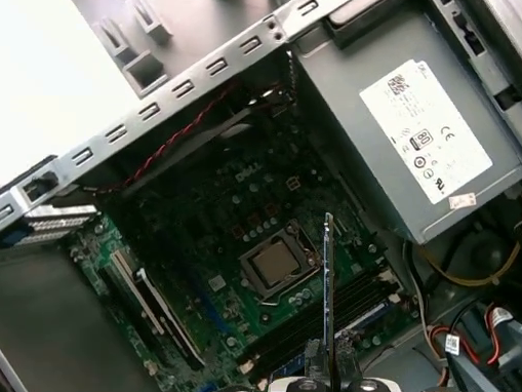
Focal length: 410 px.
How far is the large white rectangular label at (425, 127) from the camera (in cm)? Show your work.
True size: about 7.7 cm
Endpoints: (389, 73), (463, 184)
Size in the image = sqrt((463 - 389)^2 + (184 - 73)^2) = 133 px
Distance = focal length * true size / size in the image = 410 * 7.7 / 133 = 23.7 cm
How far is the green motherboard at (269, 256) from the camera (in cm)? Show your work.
True size: about 24.7 cm
Endpoints: (127, 337), (357, 207)
Size in the image = sqrt((357 - 127)^2 + (337 - 207)^2) = 264 px
Distance = focal length * true size / size in the image = 410 * 24.7 / 264 = 38.4 cm
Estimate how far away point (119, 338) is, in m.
0.371
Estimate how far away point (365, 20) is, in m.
0.227
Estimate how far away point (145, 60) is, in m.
0.353
